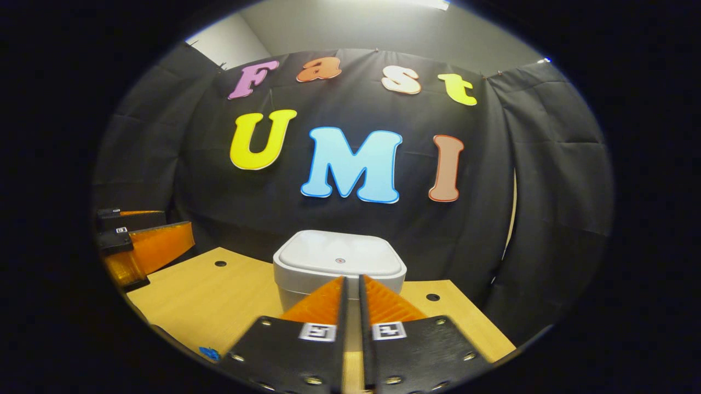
The depth of pixel (308, 288) is 7.8 inches.
The depth of pixel (383, 143) is 22.3 inches.
The depth of pixel (293, 268) is 8.0 inches.
The depth of pixel (311, 277) is 7.7 inches.
The depth of pixel (314, 189) is 22.9 inches.
The depth of pixel (241, 274) is 20.4 inches.
Measured from the camera, pixel (367, 162) is 22.4 inches away.
